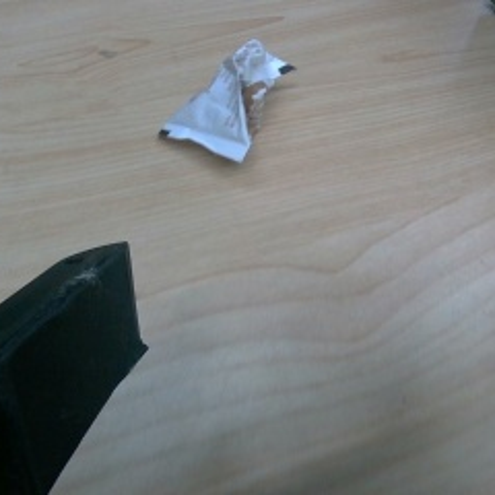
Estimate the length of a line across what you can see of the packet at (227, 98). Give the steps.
Physical size ≈ 4.7 cm
Edge pixels: (202, 143), (259, 42)
Apparent size = √((259 - 202)² + (143 - 42)²) = 116 px
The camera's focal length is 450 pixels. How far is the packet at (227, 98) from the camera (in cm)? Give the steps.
Distance from the camera = focal length × physical size / apparent size = 450 × 4.7 / 116 = 18.2 cm
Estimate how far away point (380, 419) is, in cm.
12.6
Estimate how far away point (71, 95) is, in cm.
20.7
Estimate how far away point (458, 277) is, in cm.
15.2
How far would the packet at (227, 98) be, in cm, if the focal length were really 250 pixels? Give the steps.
Distance from the camera = focal length × physical size / apparent size = 250 × 4.7 / 116 = 10.1 cm
